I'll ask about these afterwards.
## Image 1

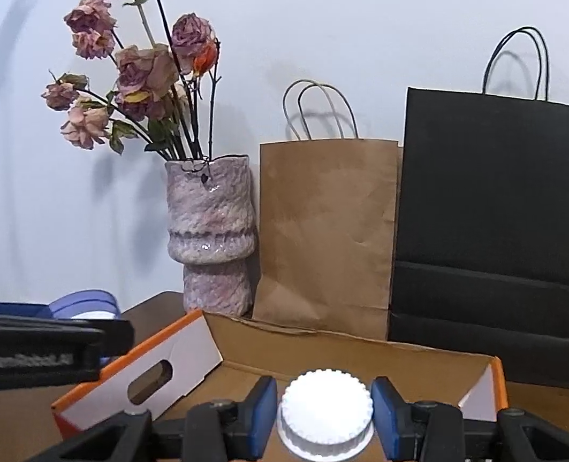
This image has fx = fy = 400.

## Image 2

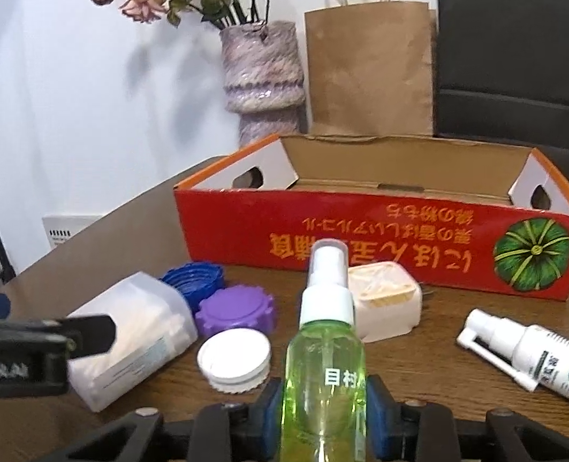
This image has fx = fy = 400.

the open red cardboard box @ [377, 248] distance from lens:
0.288 meters
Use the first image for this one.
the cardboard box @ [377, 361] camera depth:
0.377 meters
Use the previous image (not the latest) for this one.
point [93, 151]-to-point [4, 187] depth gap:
0.225 meters
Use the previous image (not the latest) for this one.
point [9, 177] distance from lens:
1.010 meters
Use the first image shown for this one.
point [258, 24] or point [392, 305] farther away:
Point [258, 24]
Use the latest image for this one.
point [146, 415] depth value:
0.082 meters
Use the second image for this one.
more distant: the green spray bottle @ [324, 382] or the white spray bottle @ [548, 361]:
The white spray bottle
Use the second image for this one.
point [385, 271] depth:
0.249 meters
